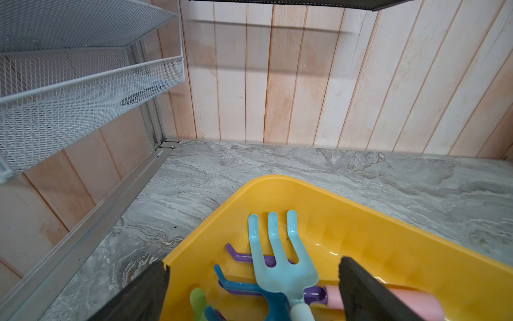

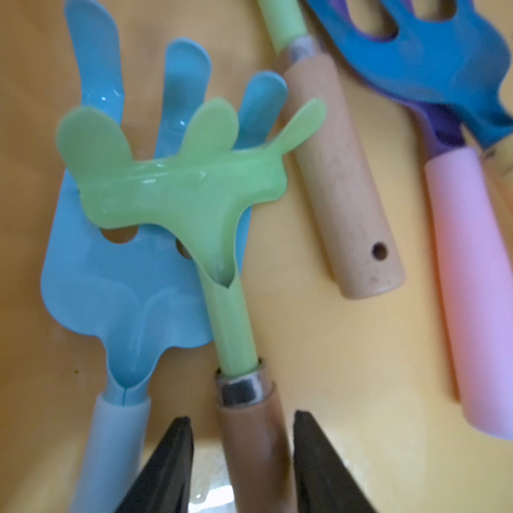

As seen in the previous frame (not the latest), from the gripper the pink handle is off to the right.
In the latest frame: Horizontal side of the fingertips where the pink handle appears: right
